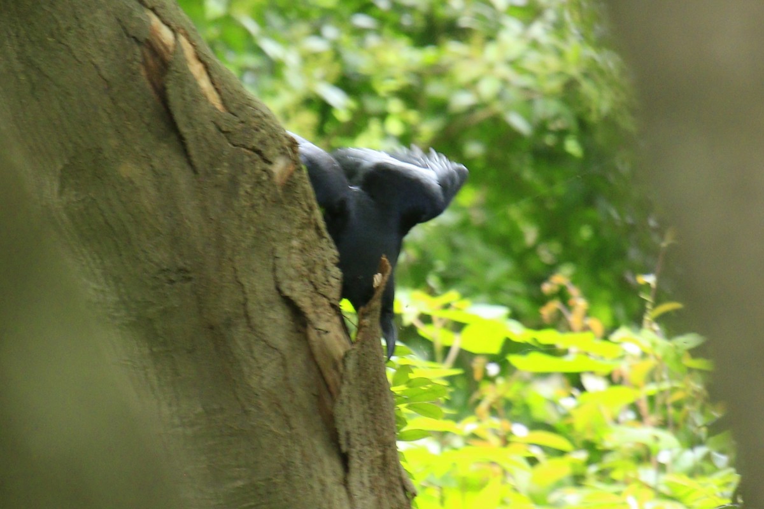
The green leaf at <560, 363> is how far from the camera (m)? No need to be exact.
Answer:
1.5 metres
